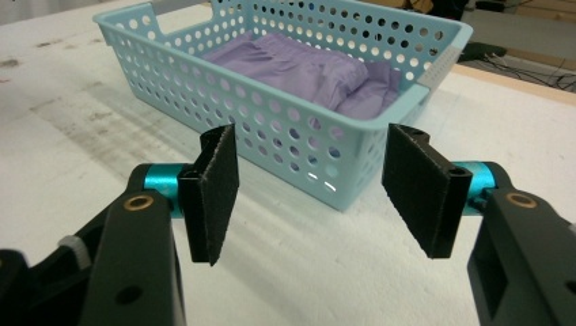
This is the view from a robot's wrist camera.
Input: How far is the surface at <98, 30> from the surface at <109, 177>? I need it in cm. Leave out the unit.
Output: 38.0
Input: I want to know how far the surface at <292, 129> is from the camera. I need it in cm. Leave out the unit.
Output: 19.3
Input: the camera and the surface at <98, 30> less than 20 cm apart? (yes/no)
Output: No.
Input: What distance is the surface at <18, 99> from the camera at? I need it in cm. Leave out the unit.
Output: 32.1
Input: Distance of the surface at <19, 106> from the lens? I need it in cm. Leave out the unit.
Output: 31.1
